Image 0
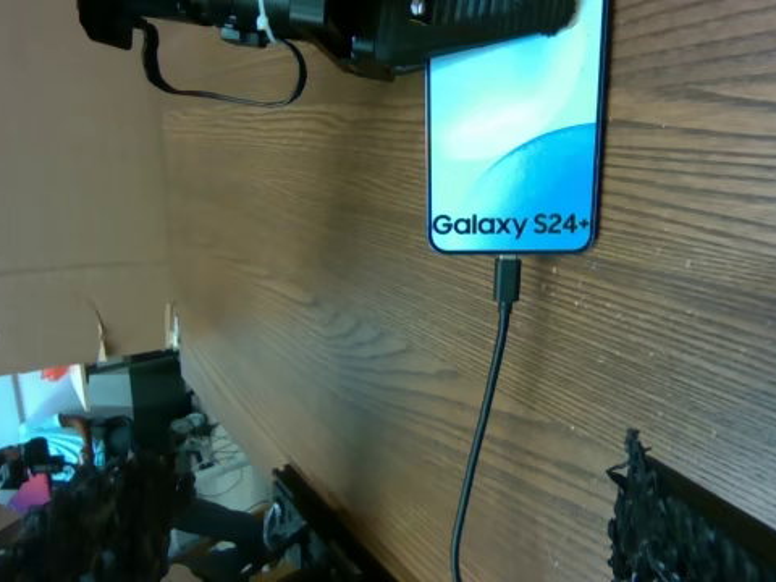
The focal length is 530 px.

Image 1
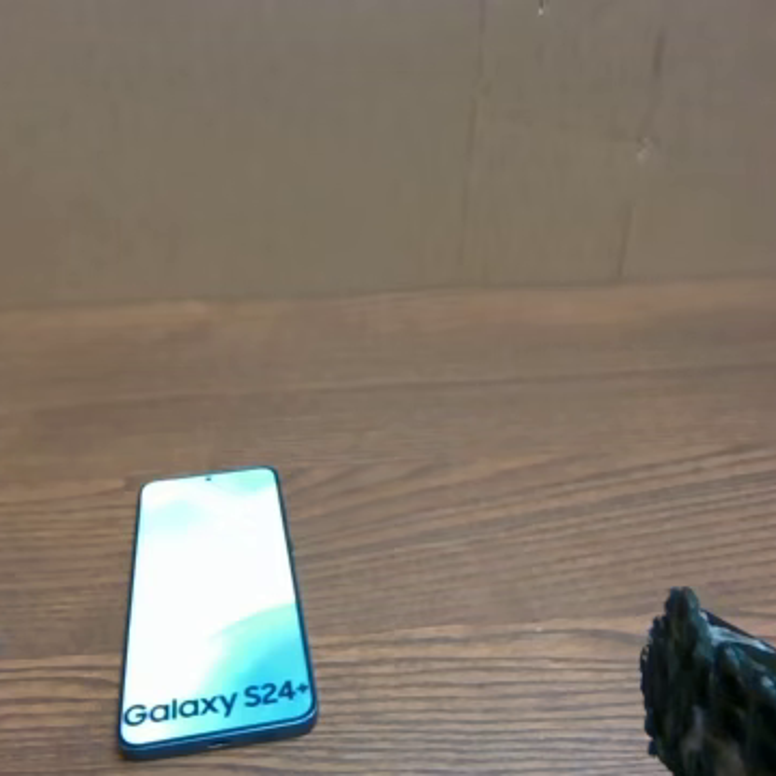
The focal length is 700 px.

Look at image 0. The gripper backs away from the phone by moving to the left.
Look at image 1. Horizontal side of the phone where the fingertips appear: right
